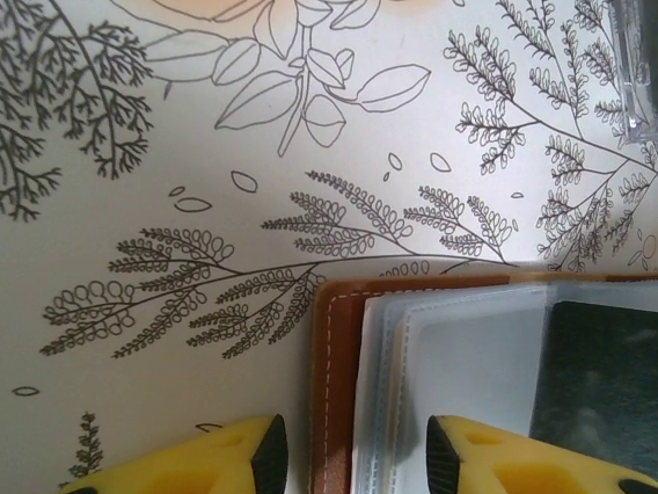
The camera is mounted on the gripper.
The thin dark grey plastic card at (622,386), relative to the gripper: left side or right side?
From what I can see, right.
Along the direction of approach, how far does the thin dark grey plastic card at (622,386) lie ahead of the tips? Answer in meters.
That'd be 0.02 meters.
